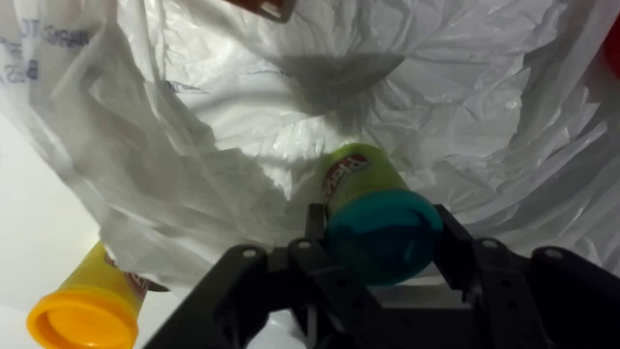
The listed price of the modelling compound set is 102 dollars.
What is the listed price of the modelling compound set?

102 dollars.

Give me the range from the camera to the teal-lidded tub near 380,223.

Approximately 5.5 inches.

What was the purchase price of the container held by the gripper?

The photo cannot show that.

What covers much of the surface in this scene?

A white plastic bag.

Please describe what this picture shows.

A black gripper is at a yellow tub with a teal lid over a crumpled white plastic bag, while another yellow tub with an orange lid lies at the lower left.

